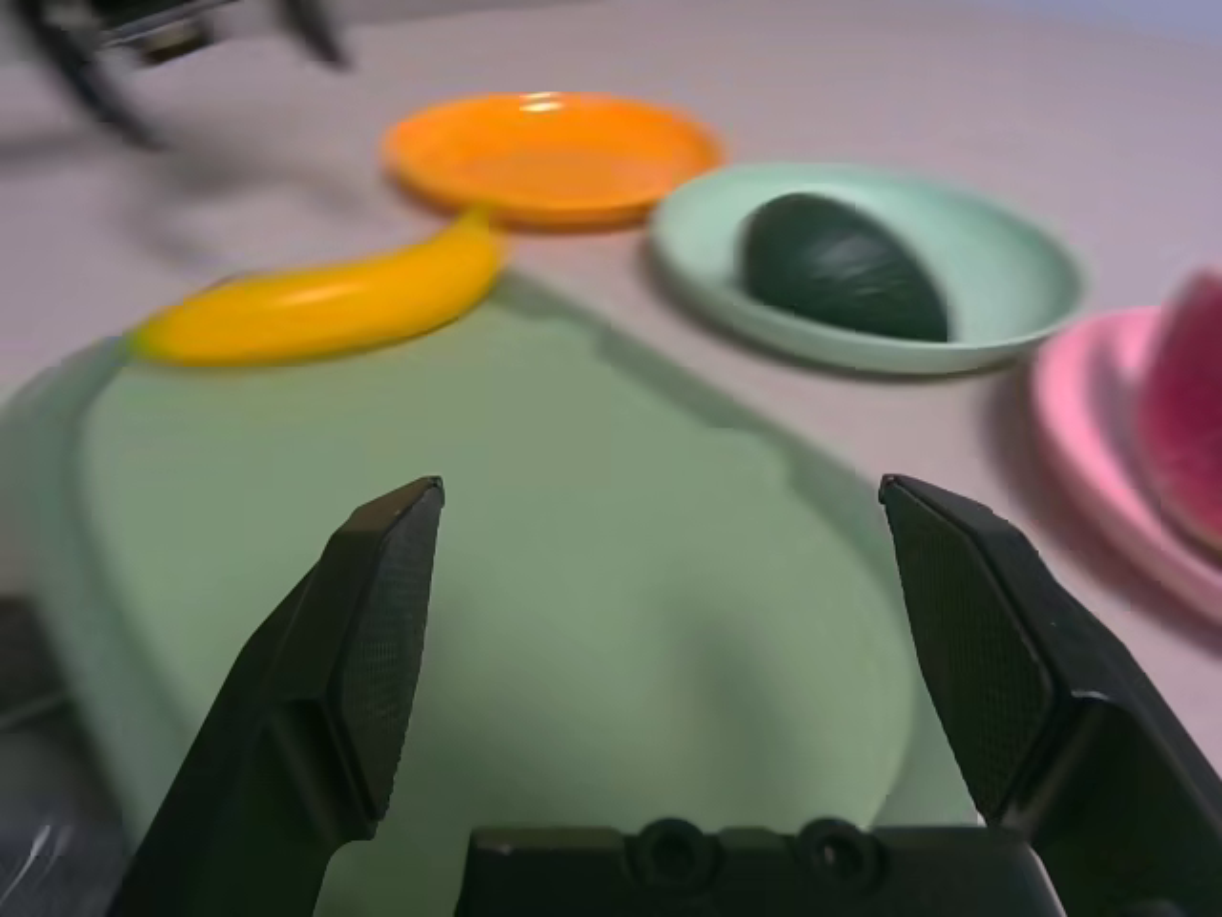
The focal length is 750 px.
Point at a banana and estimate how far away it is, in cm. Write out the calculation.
Location: (388, 297)
Edge pixels: (155, 358), (503, 255)
Apparent size = sqrt((503 - 155)**2 + (358 - 255)**2) = 363 px
Real size ~ 14.2 cm
Depth = focal length * real size / apparent size = 750 * 14.2 / 363 = 29.3 cm
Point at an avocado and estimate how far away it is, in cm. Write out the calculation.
Location: (816, 258)
Edge pixels: (744, 238), (937, 291)
Apparent size = sqrt((937 - 744)**2 + (291 - 238)**2) = 200 px
Real size ~ 7.8 cm
Depth = focal length * real size / apparent size = 750 * 7.8 / 200 = 29.2 cm
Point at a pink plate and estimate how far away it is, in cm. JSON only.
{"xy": [1089, 371], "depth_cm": 28.5}
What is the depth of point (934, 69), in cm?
64.3
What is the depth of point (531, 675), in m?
0.186
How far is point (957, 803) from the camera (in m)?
0.172
